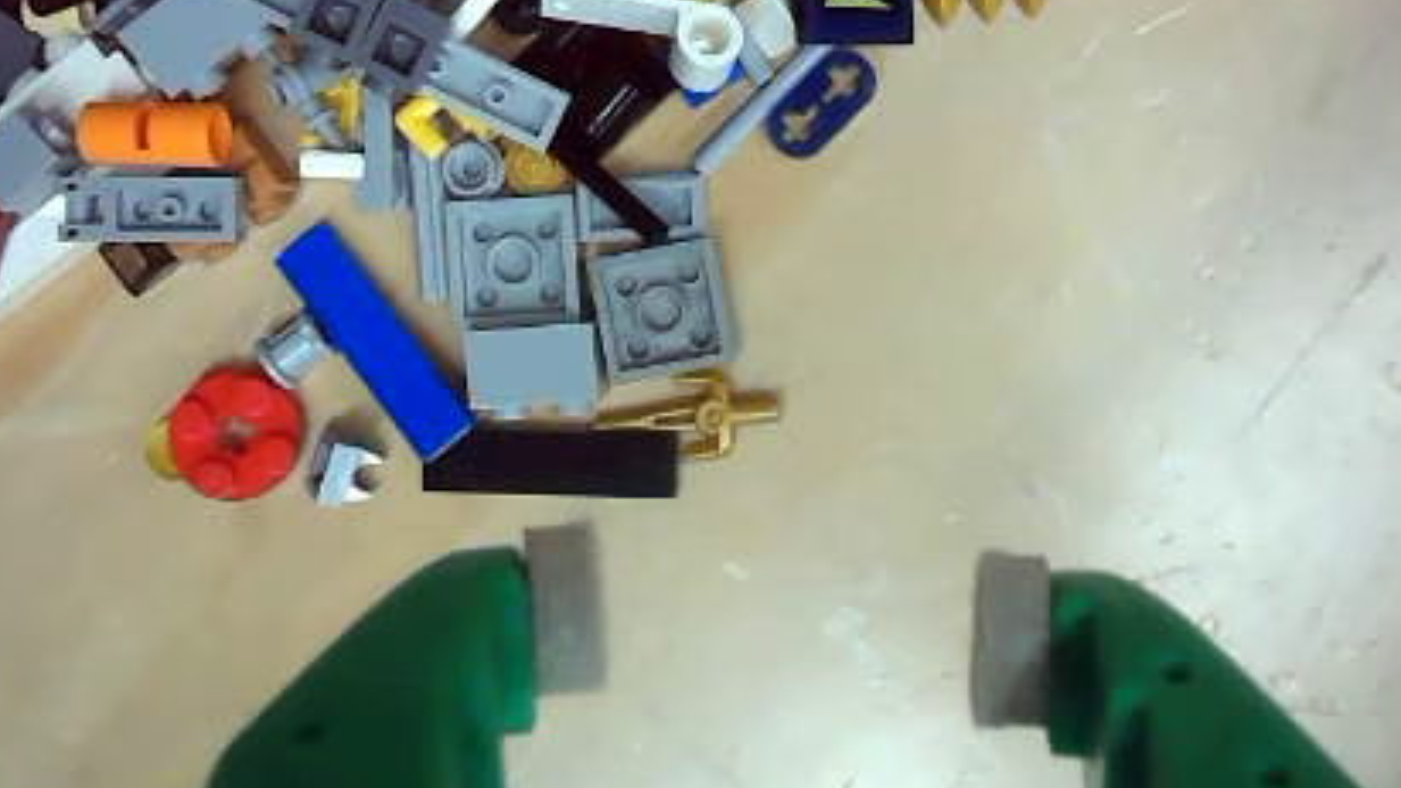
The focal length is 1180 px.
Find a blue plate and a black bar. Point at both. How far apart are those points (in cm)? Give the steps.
Blue plate: pixel (380, 339), depth: about 14.1 cm
Black bar: pixel (547, 458), depth: about 14.2 cm
Difference in the image plane: about 2.4 cm
Depth difference = 14.2 - 14.1 = 0.1 cm
Total distance = sqrt(difference in the image plane^2 + depth difference^2) = sqrt(2.4^2 + 0.1^2) = 2.4 cm
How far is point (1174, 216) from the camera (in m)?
0.149
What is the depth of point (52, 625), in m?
0.145
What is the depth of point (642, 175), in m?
0.143
